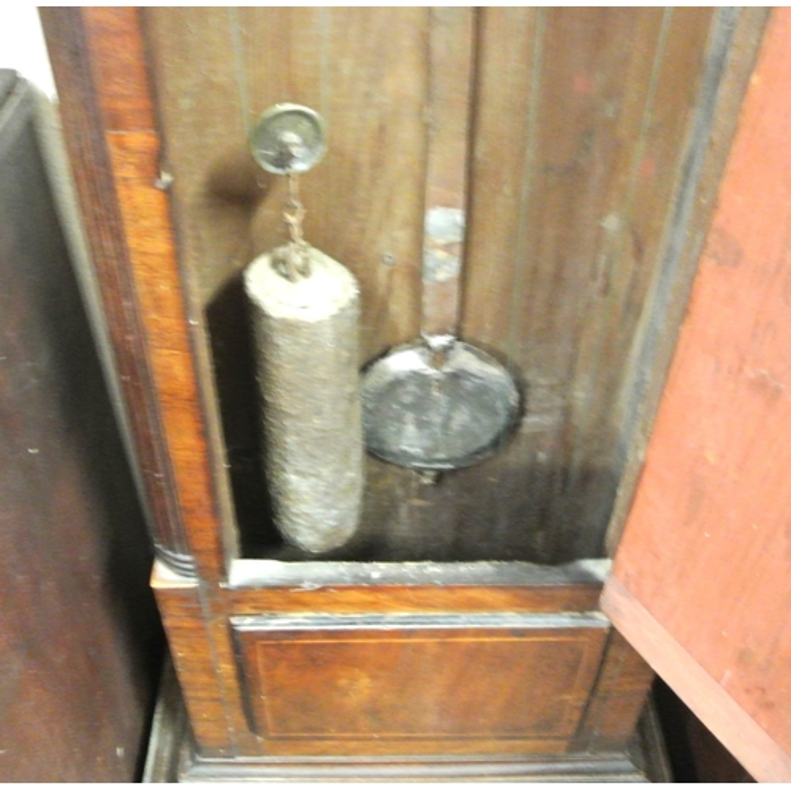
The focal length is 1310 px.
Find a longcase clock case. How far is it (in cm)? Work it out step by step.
Position in the image: (537, 293)
Opposite edges: (404, 8), (404, 774)
Size in the image = 774 - 8 = 766 px
Actual size: about 74.0 cm
Distance = focal length * actual size / size in the image = 1310 * 74.0 / 766 = 126.6 cm
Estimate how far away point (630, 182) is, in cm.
121.9
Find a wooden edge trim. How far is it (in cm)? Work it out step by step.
Position in the image: (111, 264)
Opposite edges: (59, 8), (177, 568)
Size in the image = sqrt((177 - 59)^2 + (568 - 8)^2) = 572 px
Actual size: about 45.7 cm
Distance = focal length * actual size / size in the image = 1310 * 45.7 / 572 = 104.7 cm
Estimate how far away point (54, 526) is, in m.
1.267
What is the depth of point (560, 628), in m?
1.321
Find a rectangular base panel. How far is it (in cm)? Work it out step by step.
Position in the image: (394, 769)
Opposite edges: (152, 750), (669, 774)
Size in the image = sqrt((669 - 152)^2 + (774 - 750)^2) = 518 px
Actual size: about 59.4 cm
Distance = focal length * actual size / size in the image = 1310 * 59.4 / 518 = 150.2 cm
